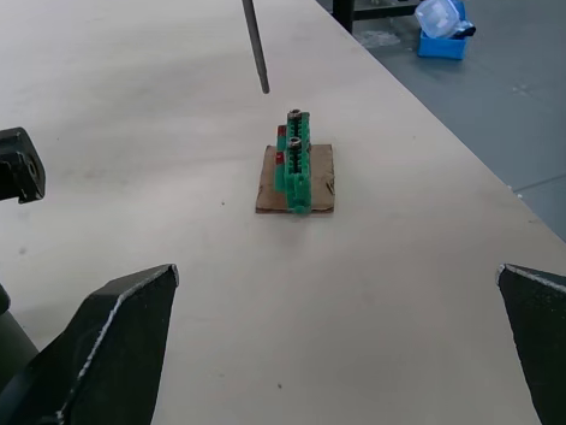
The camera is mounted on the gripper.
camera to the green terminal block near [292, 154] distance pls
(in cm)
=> Approx. 17 cm
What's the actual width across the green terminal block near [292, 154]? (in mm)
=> Approx. 13 mm
